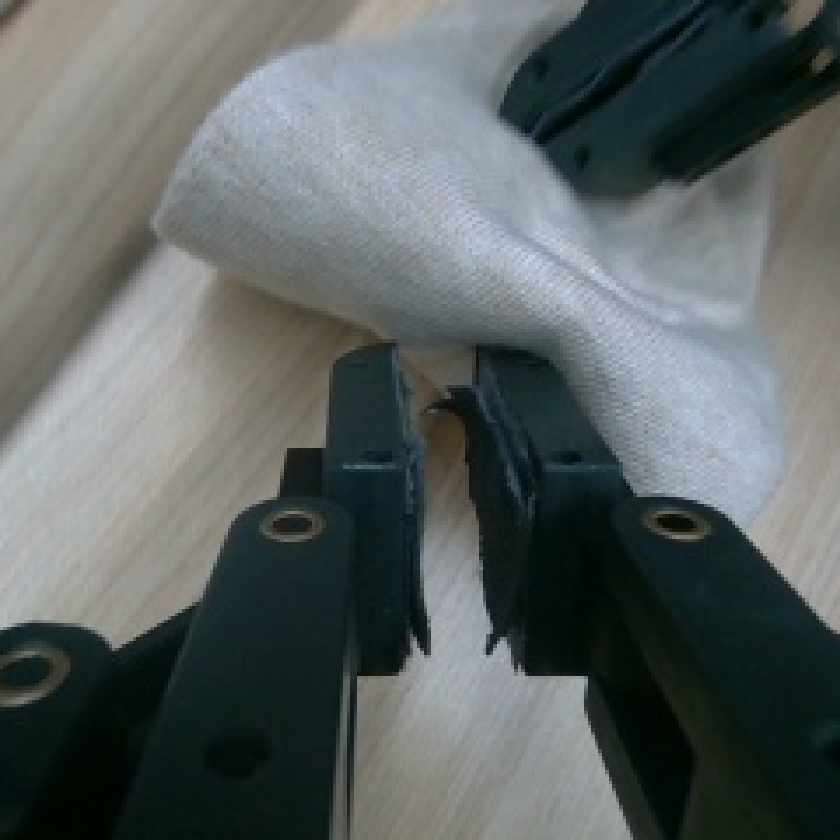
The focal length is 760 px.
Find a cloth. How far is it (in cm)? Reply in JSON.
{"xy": [362, 197], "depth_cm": 8.7}
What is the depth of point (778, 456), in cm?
8.9
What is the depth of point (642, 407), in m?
0.08
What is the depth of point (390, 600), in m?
0.08
